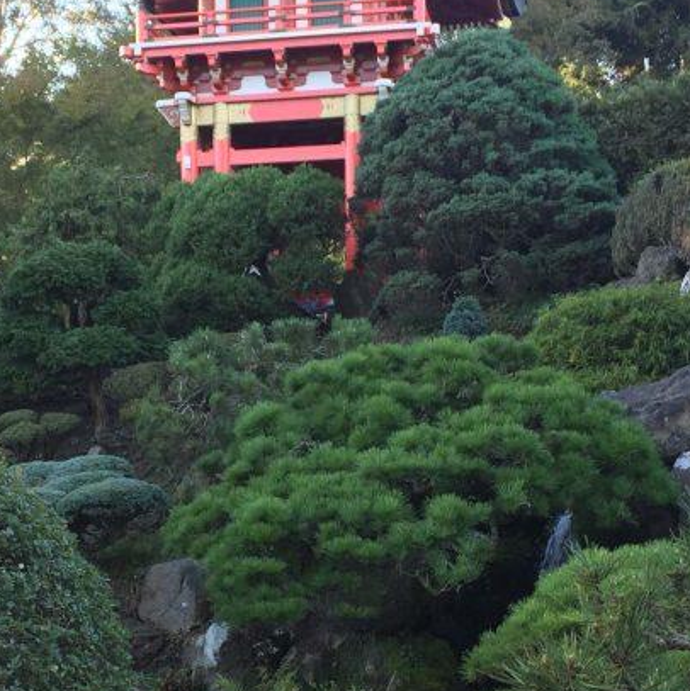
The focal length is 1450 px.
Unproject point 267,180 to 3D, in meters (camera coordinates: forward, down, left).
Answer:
(13.32, -1.53, 0.72)

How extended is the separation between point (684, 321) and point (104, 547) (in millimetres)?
4052

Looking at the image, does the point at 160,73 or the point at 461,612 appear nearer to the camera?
the point at 461,612

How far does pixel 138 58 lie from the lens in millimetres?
15330

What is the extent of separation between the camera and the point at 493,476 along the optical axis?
22.8 ft

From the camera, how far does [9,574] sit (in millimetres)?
4149

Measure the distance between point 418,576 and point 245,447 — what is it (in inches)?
48.4

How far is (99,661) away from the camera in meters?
4.43

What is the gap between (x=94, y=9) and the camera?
22223 millimetres

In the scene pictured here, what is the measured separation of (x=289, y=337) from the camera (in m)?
10.8

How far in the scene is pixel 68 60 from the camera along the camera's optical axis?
19.1 metres

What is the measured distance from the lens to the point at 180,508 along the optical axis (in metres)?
7.59

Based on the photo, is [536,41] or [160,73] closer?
[160,73]

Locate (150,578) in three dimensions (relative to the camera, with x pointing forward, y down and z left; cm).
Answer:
(904, 146, 122)

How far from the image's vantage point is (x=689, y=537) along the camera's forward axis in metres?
1.85

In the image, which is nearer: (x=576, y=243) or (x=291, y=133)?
(x=576, y=243)

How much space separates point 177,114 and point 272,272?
3624mm

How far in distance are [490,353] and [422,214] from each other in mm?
4864

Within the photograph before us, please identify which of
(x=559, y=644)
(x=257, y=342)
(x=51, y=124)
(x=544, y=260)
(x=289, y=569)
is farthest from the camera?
(x=51, y=124)

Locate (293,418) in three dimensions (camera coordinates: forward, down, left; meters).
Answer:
(7.58, 0.38, 0.27)

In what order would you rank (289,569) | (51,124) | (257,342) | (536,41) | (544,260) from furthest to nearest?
(536,41) → (51,124) → (544,260) → (257,342) → (289,569)

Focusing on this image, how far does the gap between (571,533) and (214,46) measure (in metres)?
9.15

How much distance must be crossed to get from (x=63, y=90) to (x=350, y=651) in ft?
35.0
